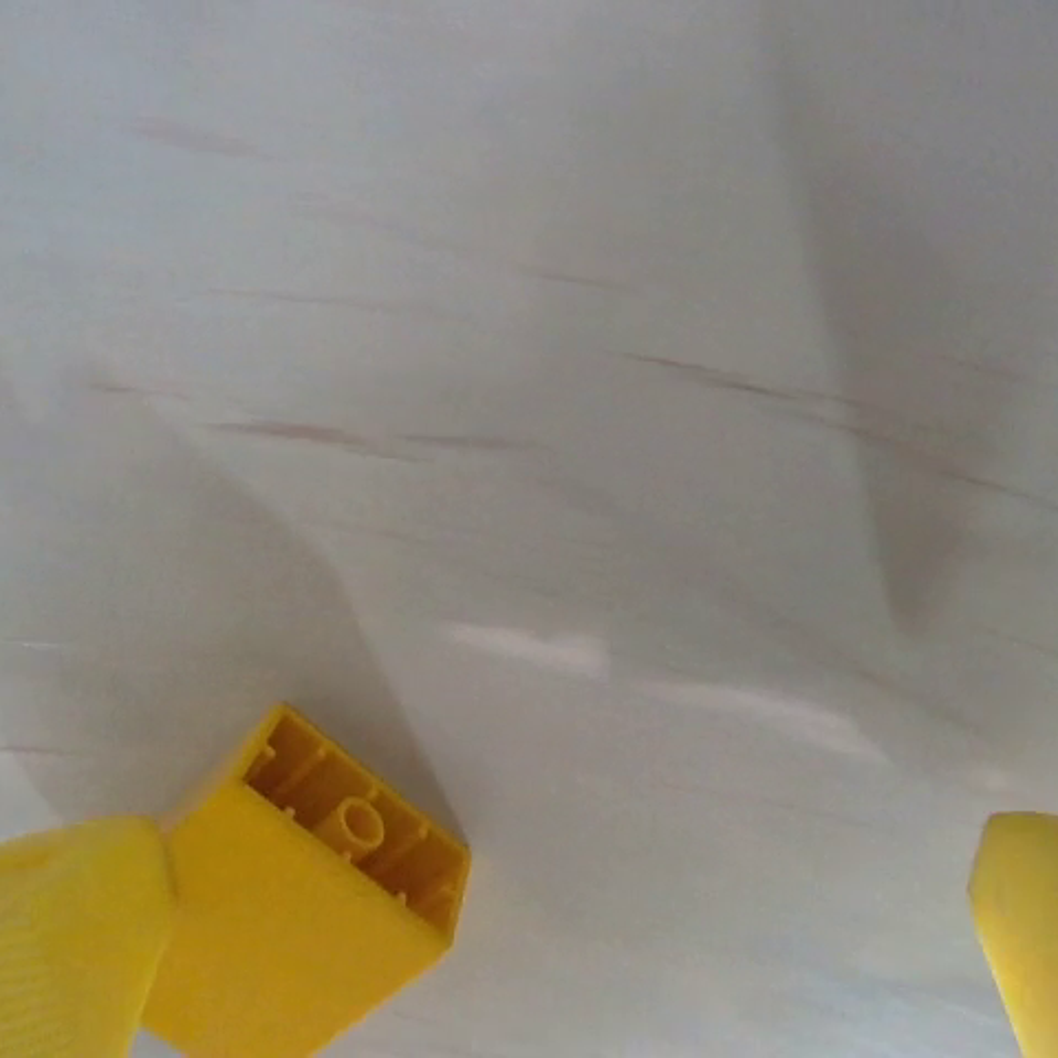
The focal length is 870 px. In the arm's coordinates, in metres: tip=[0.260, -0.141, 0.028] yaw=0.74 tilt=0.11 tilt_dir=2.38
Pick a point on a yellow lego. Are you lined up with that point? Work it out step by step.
Yellow lego: at (314, 882)
Where the gripper would land: (571, 790)
Offset right in the picture: about -0.029 m
Offset up in the picture: about -0.006 m
Picture right, in the arm's axes = (cos(yaw), sin(yaw)) = (cos(0.74), sin(0.74)) = (0.738, 0.674)
Picture up, in the arm's axes = (-sin(yaw), cos(yaw)) = (-0.674, 0.738)
Move = offset right * picture right + offset up * picture up = -0.029 * (0.738, 0.674) + (-0.006) * (-0.674, 0.738) = (-0.017, -0.024) m
Target = tip + move = (0.260, -0.141) + (-0.017, -0.024) = (0.243, -0.165) m
Length of the move = sqrt((-0.017)^2 + (-0.024)^2) = 0.029 m
Lined up (within 0.02 m)? 0.029 >= 0.02, so no
